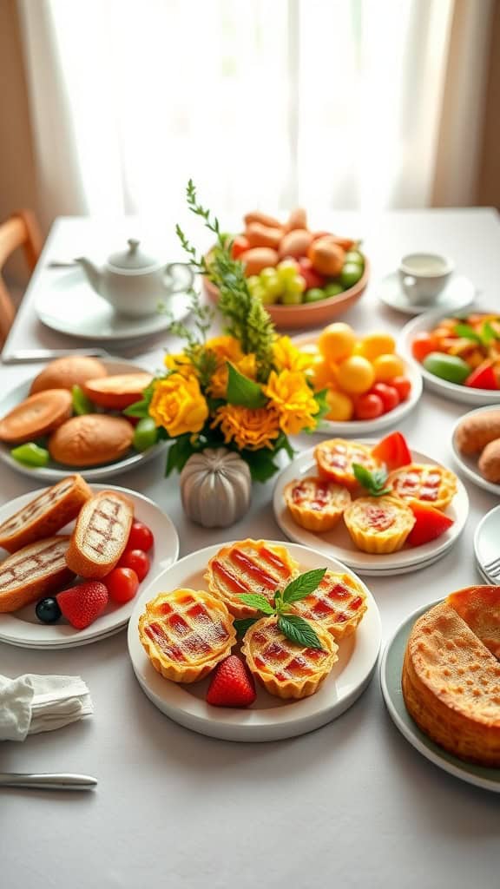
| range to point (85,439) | 6.3 ft |
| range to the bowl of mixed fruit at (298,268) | 7.4 ft |
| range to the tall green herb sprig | 5.8 ft |
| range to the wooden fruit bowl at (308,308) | 7.1 ft |
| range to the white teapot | 7.1 ft |
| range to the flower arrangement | 5.8 ft |
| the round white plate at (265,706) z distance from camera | 5.2 ft |
